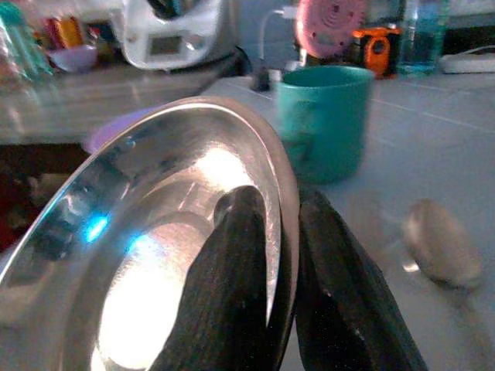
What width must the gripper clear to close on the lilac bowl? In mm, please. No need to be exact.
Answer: 76
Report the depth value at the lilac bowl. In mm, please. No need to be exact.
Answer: 969
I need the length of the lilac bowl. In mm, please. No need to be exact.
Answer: 130
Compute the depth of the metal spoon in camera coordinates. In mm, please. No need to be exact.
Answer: 177
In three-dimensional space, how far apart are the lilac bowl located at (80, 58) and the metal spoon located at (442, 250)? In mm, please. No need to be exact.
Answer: 1094
